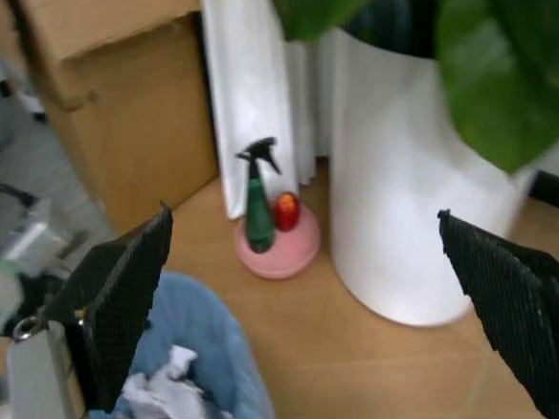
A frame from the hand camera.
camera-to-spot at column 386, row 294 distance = 61cm
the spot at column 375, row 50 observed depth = 44cm
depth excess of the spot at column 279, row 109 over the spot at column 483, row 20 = 43cm
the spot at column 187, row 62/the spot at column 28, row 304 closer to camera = The spot at column 28, row 304
